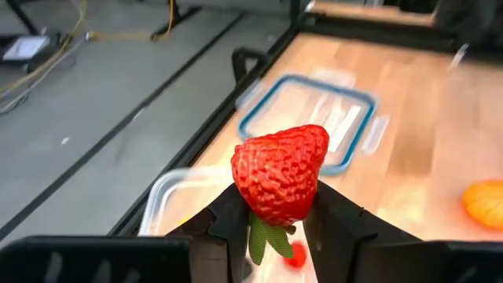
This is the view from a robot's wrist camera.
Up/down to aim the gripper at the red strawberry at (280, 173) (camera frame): up
